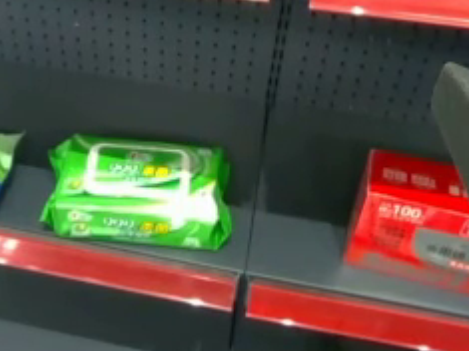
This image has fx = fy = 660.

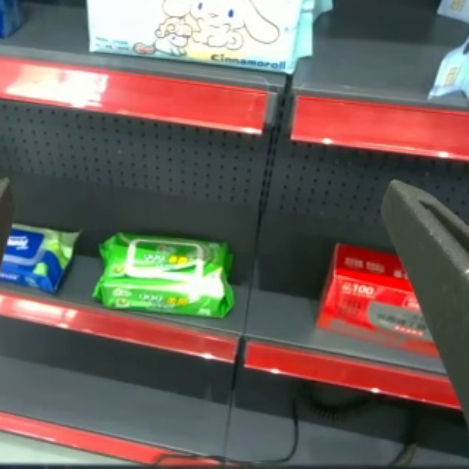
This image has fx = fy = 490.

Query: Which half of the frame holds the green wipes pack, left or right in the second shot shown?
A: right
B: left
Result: B
